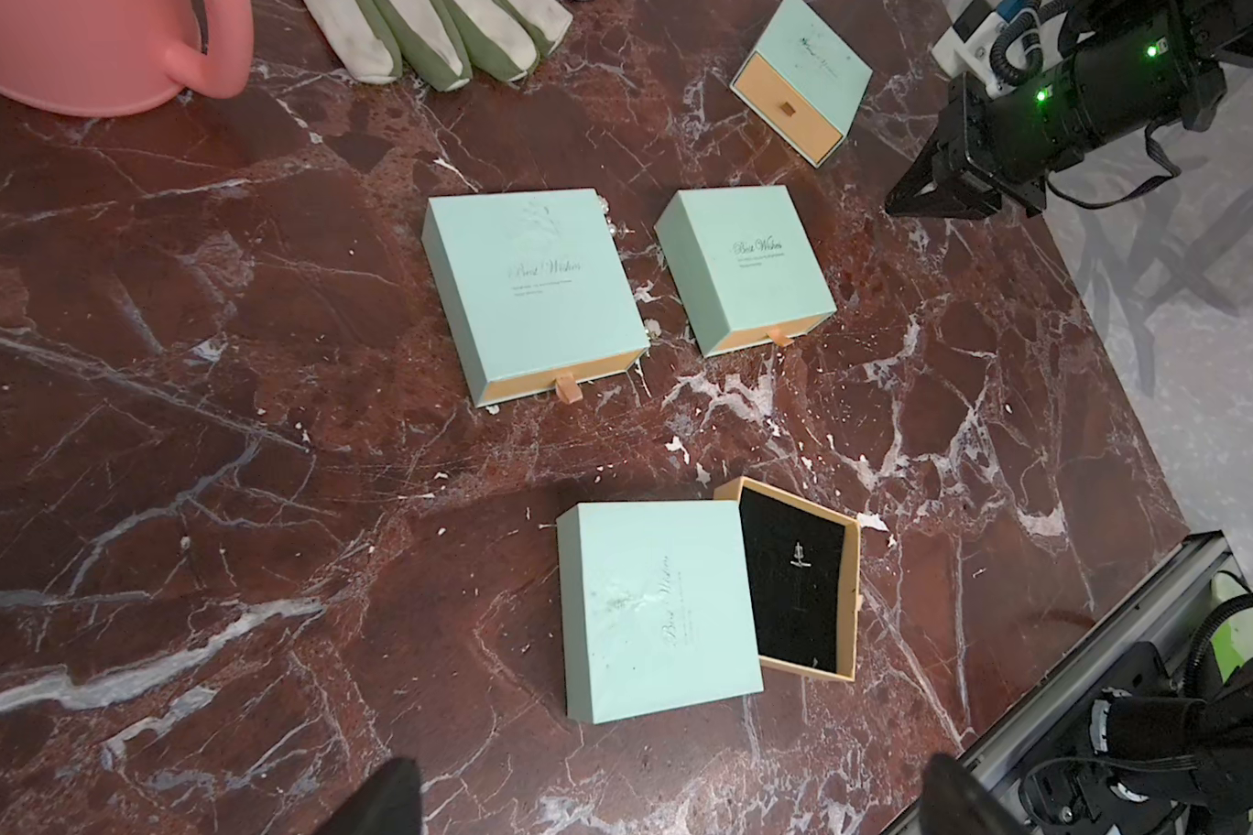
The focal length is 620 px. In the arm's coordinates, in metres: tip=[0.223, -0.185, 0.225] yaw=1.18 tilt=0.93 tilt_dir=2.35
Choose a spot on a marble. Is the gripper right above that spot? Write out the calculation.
Marble: at (176, 551)
Going straight down, the gripper lands at: (447, 727)
Gap right in the image ≈ -0.112 m
Gap up in the image ≈ 0.063 m
Image right, in the arm's axes = (cos(yaw), sin(yaw)) = (cos(1.18), sin(1.18)) = (0.381, 0.925)
Image up, in the arm's axes = (-sin(yaw), cos(yaw)) = (-0.925, 0.381)
Move = gap right * image right + gap up * image up = -0.112 * (0.381, 0.925) + 0.063 * (-0.925, 0.381) = (-0.101, -0.080) m
New position = tip + move = (0.223, -0.185) + (-0.101, -0.080) = (0.122, -0.265) m
Distance to move = sqrt((-0.101)^2 + (-0.080)^2) = 0.129 m
Lined up (within 0.02 m)? 0.129 >= 0.02, so no
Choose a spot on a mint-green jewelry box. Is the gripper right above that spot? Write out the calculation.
Mint-green jewelry box: at (652, 559)
Going straight down, the gripper lands at: (447, 727)
Gap right in the image ≈ 0.082 m
Gap up in the image ≈ 0.069 m
Image right, in the arm's axes = (cos(yaw), sin(yaw)) = (cos(1.18), sin(1.18)) = (0.381, 0.925)
Image up, in the arm's axes = (-sin(yaw), cos(yaw)) = (-0.925, 0.381)
Move = gap right * image right + gap up * image up = 0.082 * (0.381, 0.925) + 0.069 * (-0.925, 0.381) = (-0.033, 0.102) m
New position = tip + move = (0.223, -0.185) + (-0.033, 0.102) = (0.190, -0.083) m
Distance to move = sqrt((-0.033)^2 + 0.102^2) = 0.107 m
Lined up (within 0.02 m)? 0.107 >= 0.02, so no
